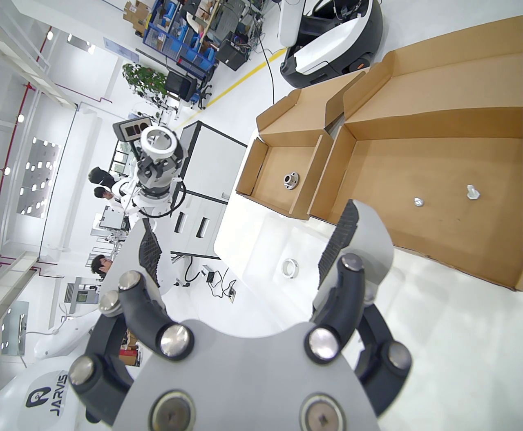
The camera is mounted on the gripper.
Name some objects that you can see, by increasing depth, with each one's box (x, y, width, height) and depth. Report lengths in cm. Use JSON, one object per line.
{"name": "silver bolt", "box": [300, 394, 44, 37], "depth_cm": 4.3}
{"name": "silver bolt", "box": [151, 391, 44, 40], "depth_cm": 4.4}
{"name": "silver bolt", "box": [308, 328, 31, 32], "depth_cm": 5.3}
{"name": "silver bolt", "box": [160, 324, 30, 33], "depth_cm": 5.6}
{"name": "silver bolt", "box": [69, 356, 25, 29], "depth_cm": 5.6}
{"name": "silver bolt", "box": [387, 341, 25, 29], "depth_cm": 6.2}
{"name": "silver bolt", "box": [98, 290, 24, 27], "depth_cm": 7.2}
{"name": "silver bolt", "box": [341, 253, 23, 18], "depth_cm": 7.2}
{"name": "silver bolt", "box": [119, 270, 22, 21], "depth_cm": 7.6}
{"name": "white ring", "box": [281, 258, 18, 21], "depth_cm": 51.7}
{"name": "cardboard box", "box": [237, 71, 128, 148], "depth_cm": 57.1}
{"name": "white mobile robot", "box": [278, 0, 105, 88], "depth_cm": 113.1}
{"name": "black office chair", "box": [164, 71, 48, 39], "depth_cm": 344.3}
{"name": "cardboard box", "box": [123, 0, 27, 34], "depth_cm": 347.0}

